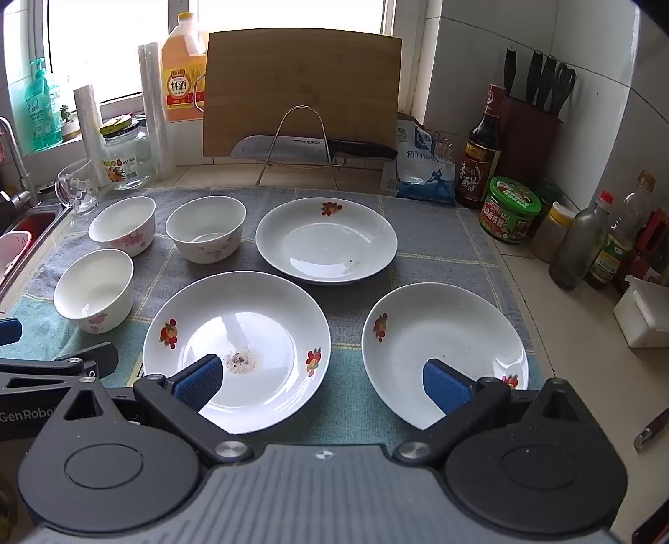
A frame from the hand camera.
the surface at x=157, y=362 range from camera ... 10 in
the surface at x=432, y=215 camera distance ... 20 in
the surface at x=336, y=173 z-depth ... 23 in
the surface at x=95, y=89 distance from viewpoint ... 16 in
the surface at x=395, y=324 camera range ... 13 in
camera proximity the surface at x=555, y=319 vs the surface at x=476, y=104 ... the surface at x=555, y=319
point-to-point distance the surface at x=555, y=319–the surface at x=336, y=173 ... 19 in
